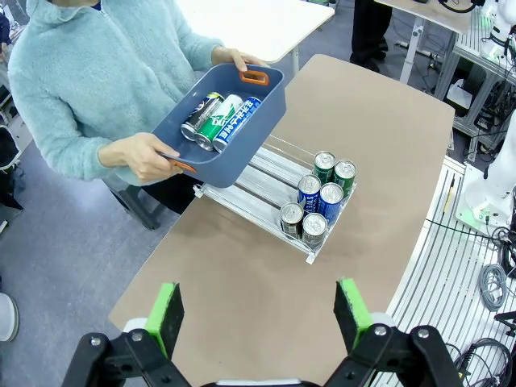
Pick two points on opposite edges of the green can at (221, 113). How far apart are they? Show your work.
Actual span ≈ 14.1 cm
Endpoints: (200, 146), (234, 94)
Span in pixels = √((234 − 200)² + (146 − 94)²) = 62 px
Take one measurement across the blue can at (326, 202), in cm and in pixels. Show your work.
Actual span ≈ 4.6 cm
Endpoints: (319, 201), (340, 204)
Span in pixels = √((340 − 319)² + (204 − 201)²) = 21 px
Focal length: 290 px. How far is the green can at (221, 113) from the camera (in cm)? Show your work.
Depth = focal length × actual span / span in pixels = 290 × 14.1 / 62 = 66.0 cm
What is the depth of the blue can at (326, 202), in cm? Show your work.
Depth = focal length × actual span / span in pixels = 290 × 4.6 / 21 = 63.5 cm
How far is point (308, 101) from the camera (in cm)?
93.6
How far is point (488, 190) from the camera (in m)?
0.718
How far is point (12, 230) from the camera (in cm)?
192.0
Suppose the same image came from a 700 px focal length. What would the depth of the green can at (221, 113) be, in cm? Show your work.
Depth = focal length × actual span / span in pixels = 700 × 14.1 / 62 = 159.2 cm
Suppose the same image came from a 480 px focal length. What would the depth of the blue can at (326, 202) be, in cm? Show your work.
Depth = focal length × actual span / span in pixels = 480 × 4.6 / 21 = 105.1 cm
